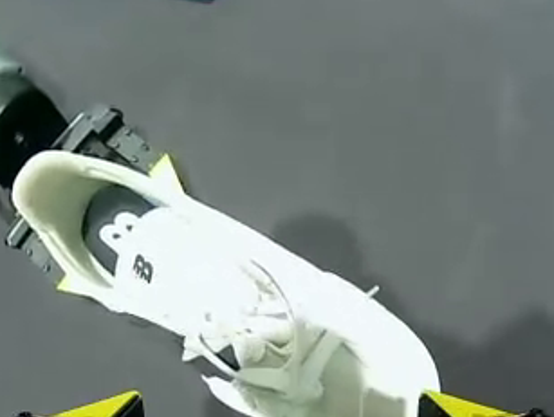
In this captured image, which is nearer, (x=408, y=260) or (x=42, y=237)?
(x=42, y=237)

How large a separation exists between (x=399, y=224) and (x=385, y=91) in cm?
12.3

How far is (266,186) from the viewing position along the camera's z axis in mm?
296

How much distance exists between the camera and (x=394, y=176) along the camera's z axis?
11.49 inches

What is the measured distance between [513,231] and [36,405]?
43.0 centimetres

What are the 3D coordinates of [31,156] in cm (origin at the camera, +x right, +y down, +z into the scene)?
(-17.2, -4.3, 22.9)

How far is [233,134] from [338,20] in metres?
0.164

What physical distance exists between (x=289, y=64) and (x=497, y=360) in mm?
305

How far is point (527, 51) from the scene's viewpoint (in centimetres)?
32.9

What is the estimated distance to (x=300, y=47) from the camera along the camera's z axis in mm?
340

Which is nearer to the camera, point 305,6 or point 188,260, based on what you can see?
point 188,260

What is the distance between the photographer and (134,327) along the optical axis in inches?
10.54

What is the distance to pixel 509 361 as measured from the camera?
0.779 ft

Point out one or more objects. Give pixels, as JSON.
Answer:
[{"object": "shoe", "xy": [239, 307]}]

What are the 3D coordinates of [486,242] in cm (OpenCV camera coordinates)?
(16.5, 2.3, 26.9)

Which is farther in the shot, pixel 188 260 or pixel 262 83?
pixel 262 83

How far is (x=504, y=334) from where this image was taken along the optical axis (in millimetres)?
245

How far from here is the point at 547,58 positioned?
12.84 inches
